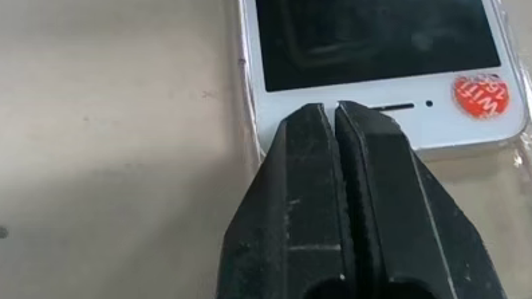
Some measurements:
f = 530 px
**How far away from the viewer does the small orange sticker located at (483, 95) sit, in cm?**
10.3 centimetres

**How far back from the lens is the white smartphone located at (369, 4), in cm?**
11.3 centimetres

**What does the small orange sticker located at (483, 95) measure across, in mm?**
11 millimetres

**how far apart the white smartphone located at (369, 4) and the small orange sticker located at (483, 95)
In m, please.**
0.030 metres

